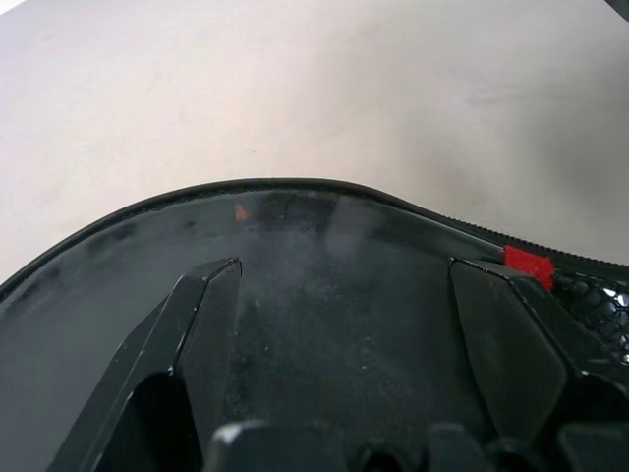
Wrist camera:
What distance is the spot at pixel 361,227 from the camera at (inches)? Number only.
4.8

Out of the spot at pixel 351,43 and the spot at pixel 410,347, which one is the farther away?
spot at pixel 351,43

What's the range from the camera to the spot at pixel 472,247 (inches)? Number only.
4.3

